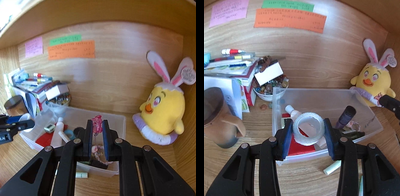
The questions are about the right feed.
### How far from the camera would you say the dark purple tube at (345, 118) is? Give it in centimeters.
around 19.2 cm

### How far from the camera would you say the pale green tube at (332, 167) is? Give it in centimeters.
around 15.8 cm

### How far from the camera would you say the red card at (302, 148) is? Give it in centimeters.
around 17.0 cm

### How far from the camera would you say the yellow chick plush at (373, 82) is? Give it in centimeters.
around 27.3 cm

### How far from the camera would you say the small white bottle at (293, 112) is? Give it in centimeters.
around 24.4 cm

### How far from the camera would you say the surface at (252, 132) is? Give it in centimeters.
around 20.8 cm

